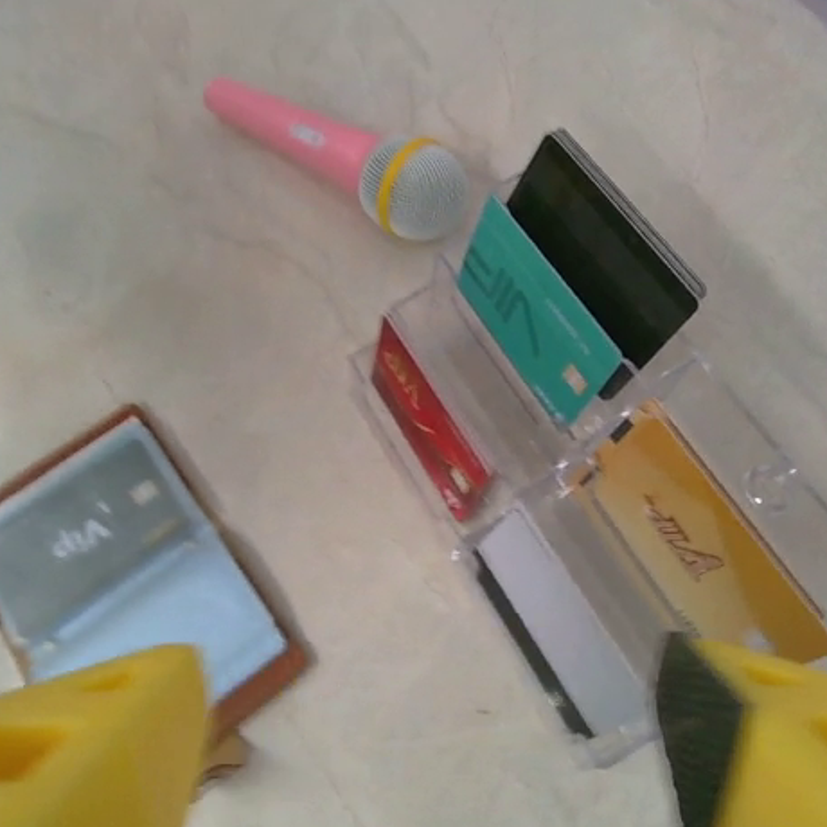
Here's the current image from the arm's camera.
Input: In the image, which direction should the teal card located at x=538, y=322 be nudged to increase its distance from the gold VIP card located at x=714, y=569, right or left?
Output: left
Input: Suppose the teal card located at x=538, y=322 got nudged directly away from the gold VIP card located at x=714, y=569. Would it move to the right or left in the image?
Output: left
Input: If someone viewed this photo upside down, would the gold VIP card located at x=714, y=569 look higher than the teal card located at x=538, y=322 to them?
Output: yes
